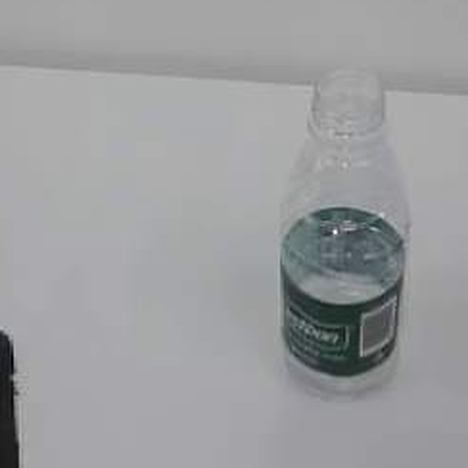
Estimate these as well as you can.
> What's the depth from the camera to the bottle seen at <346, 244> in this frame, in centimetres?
around 40 centimetres
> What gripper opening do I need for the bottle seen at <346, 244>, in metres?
around 0.06 metres
